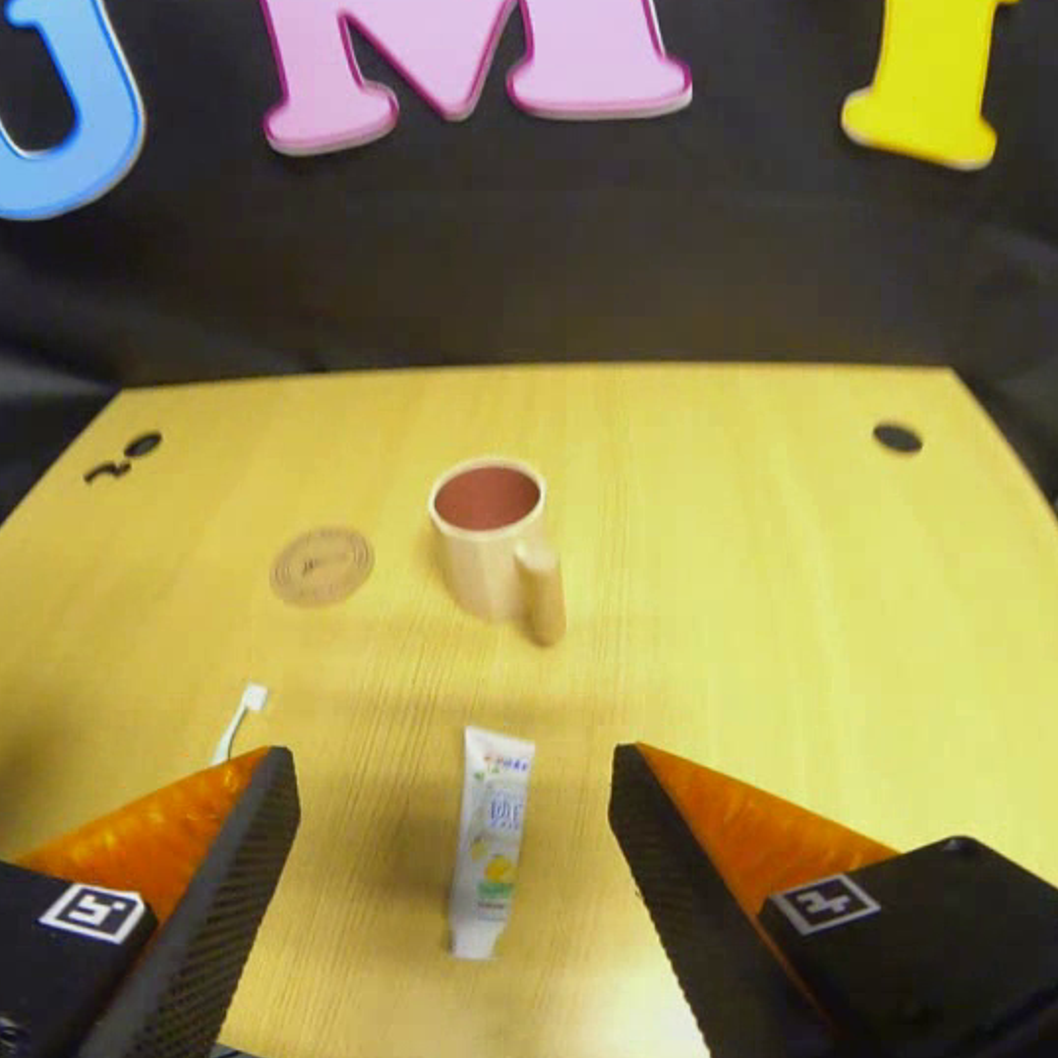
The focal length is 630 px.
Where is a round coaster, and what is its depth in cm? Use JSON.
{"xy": [323, 565], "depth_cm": 51.9}
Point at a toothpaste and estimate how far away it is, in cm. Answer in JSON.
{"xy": [490, 842], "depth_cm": 30.6}
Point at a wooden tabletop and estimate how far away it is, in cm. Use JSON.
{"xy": [795, 675], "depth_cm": 34.9}
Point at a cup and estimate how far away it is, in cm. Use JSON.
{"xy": [490, 533], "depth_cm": 39.0}
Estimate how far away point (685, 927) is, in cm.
7.9
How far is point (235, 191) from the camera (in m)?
0.54
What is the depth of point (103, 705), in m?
0.43
